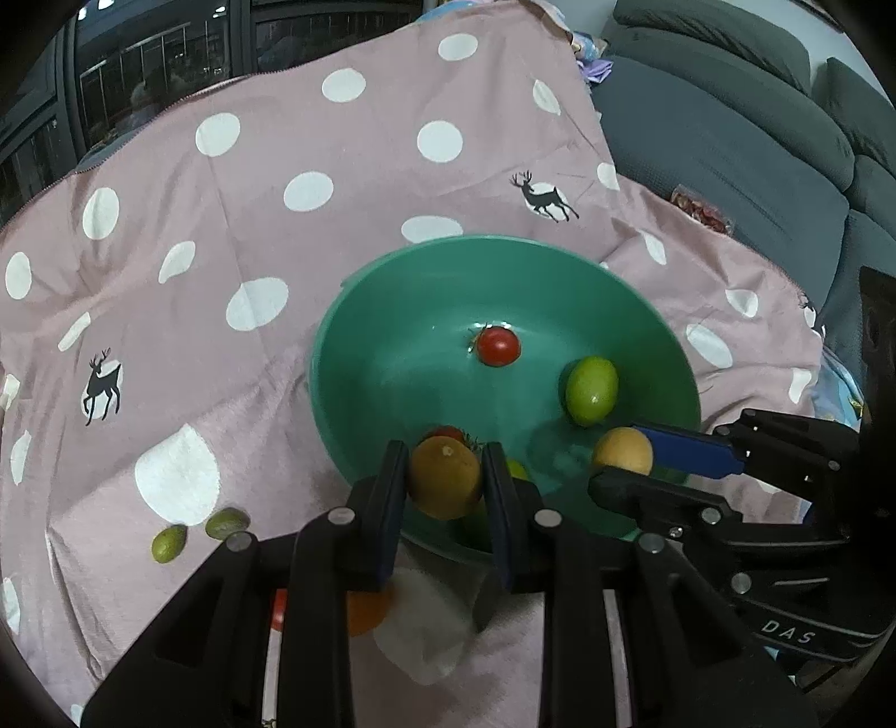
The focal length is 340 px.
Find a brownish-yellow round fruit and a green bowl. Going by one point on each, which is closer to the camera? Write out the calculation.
Brownish-yellow round fruit: at (444, 476), depth ≈ 10.3 cm
Green bowl: at (391, 313), depth ≈ 22.6 cm
Depths: 10.3 < 22.6
Answer: brownish-yellow round fruit
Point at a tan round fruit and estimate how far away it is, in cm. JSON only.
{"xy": [622, 457], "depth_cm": 11.7}
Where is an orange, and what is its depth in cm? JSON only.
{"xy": [367, 610], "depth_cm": 12.7}
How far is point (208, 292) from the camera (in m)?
0.294
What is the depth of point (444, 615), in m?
0.127
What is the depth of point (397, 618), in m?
0.141
